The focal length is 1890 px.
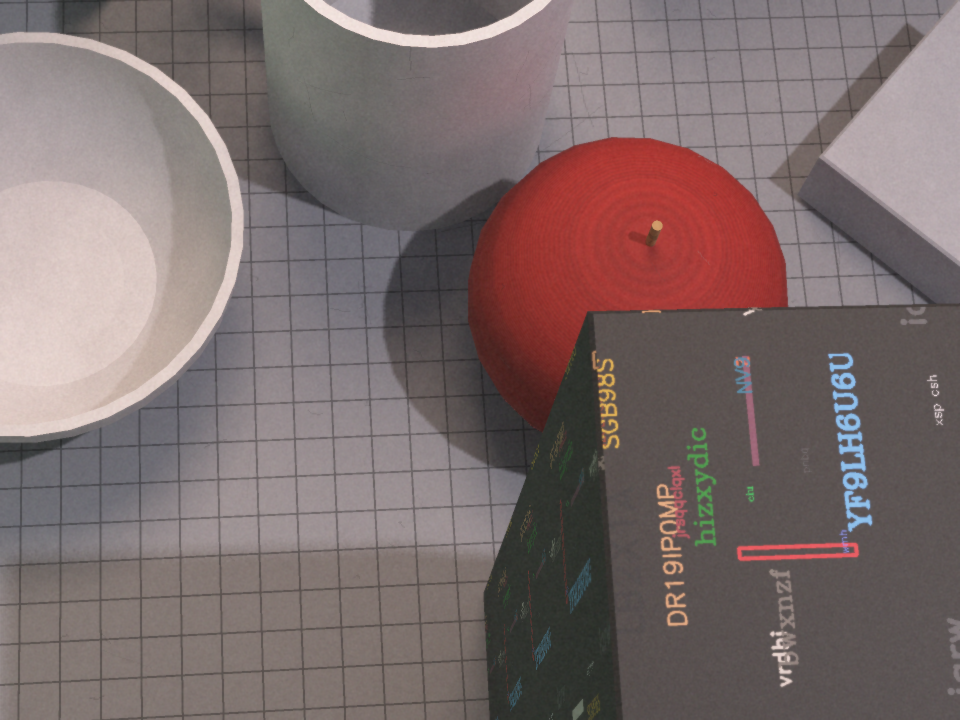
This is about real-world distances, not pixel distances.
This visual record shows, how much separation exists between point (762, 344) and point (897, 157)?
0.801 feet

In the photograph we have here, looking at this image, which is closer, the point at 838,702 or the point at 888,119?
the point at 838,702

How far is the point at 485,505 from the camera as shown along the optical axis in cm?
51.2

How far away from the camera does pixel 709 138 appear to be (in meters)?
0.55

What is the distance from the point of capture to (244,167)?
0.54m

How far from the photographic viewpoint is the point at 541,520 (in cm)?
36.7

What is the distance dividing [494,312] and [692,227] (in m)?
0.05

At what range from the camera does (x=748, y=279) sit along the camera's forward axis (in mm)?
463

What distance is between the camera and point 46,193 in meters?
0.53

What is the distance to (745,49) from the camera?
1.848 feet

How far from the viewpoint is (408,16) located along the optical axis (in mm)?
554

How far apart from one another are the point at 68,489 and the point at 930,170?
251 mm

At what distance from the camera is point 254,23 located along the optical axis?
0.55 meters

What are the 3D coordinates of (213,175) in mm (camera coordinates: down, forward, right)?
(-49, 503, -71)

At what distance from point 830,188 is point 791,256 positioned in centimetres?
2.3

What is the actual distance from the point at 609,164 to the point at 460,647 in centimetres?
13.3

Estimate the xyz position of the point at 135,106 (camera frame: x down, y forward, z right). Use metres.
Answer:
(-0.069, 0.513, -0.093)

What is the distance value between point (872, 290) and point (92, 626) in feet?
0.78

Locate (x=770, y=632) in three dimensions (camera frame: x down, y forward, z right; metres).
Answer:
(0.041, 0.283, 0.043)

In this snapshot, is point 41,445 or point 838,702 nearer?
point 838,702

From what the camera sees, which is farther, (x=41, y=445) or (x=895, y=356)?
(x=41, y=445)
